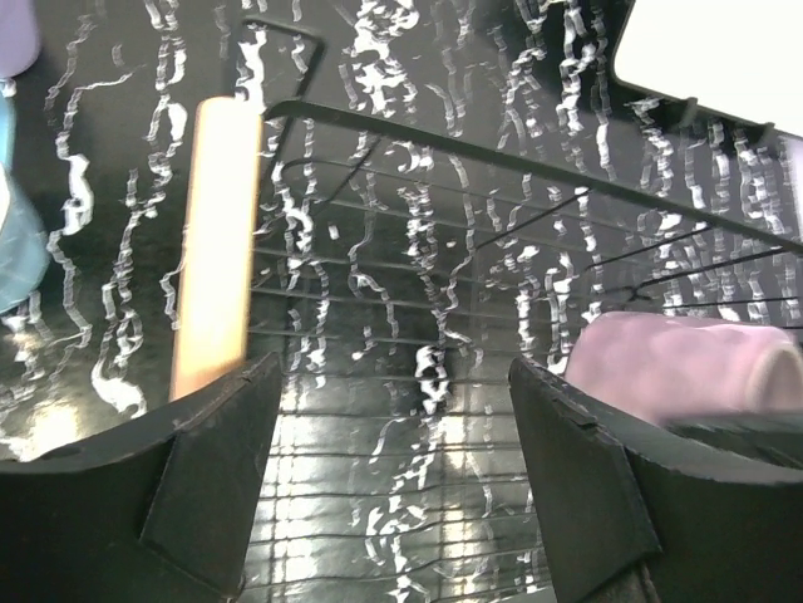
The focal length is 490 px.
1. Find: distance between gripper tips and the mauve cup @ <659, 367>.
14.2 cm
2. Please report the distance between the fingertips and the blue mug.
19.9 cm
